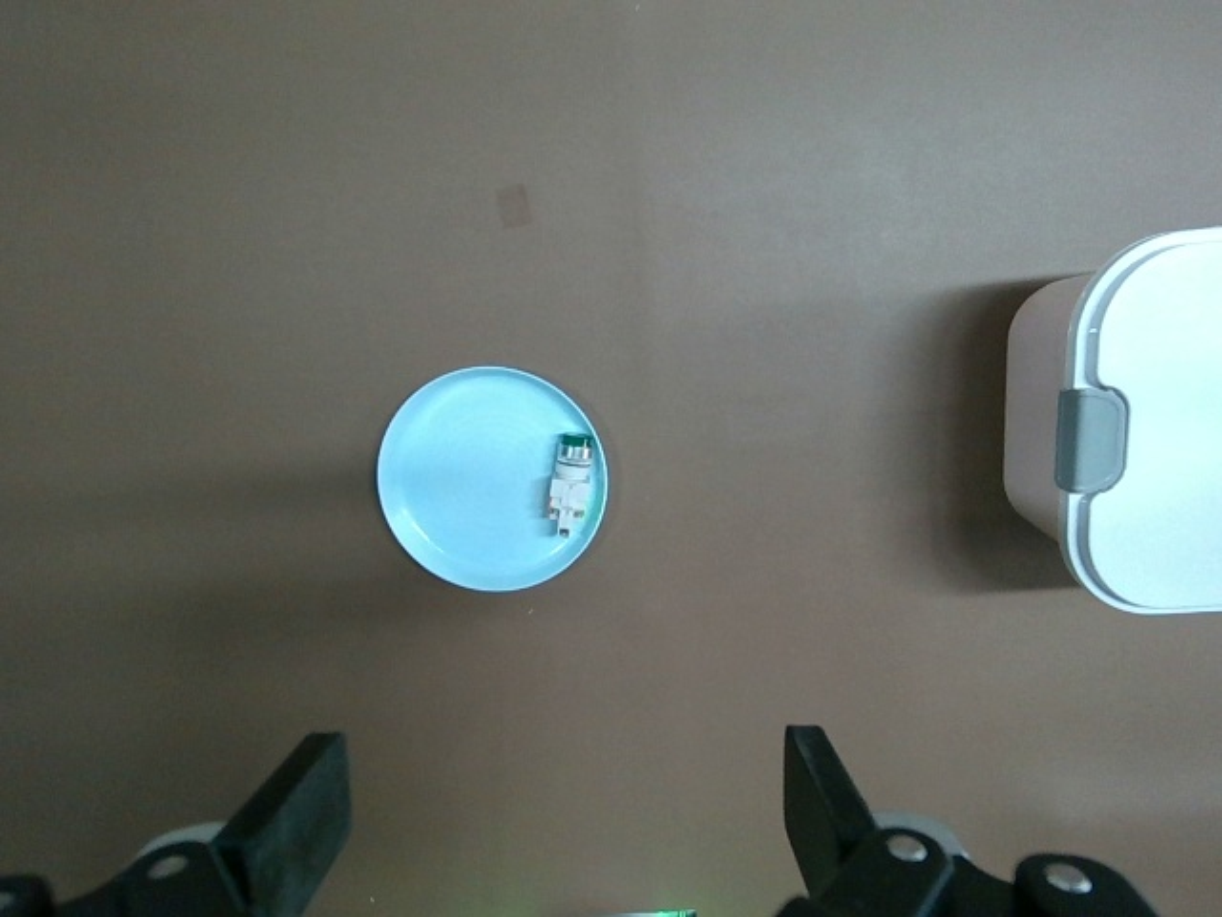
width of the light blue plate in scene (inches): 7.4
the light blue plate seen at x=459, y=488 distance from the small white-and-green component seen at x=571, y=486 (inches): 3.9
